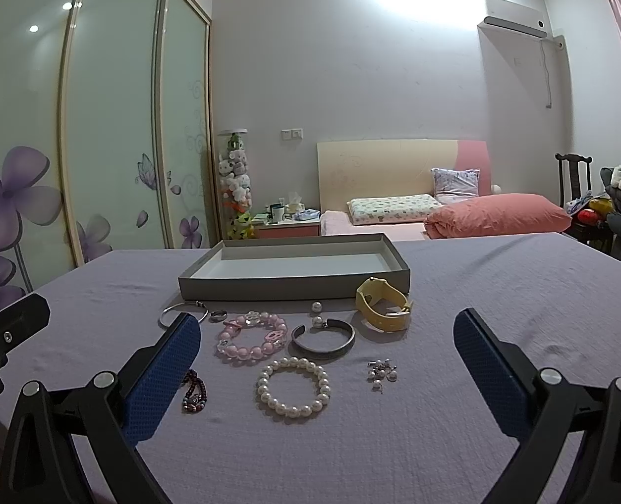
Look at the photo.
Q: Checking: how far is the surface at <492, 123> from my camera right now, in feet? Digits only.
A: 7.2
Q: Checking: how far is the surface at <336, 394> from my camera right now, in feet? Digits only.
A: 0.8
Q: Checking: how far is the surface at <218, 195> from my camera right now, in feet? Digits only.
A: 8.1
